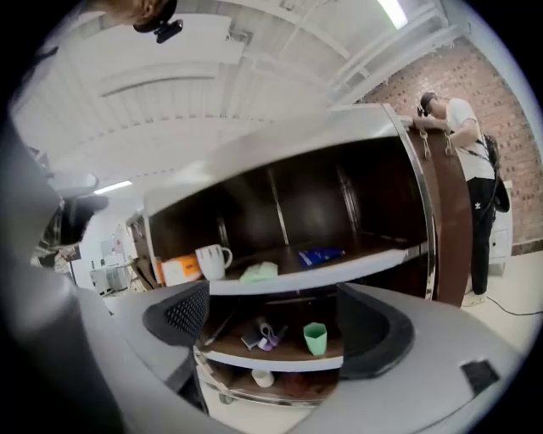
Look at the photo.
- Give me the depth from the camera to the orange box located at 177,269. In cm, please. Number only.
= 30.4
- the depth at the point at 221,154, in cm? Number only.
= 24.1
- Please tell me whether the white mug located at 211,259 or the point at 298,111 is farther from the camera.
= point at 298,111
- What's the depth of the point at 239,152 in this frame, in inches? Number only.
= 9.1
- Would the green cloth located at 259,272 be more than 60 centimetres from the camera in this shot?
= No.
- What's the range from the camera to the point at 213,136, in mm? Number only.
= 2235
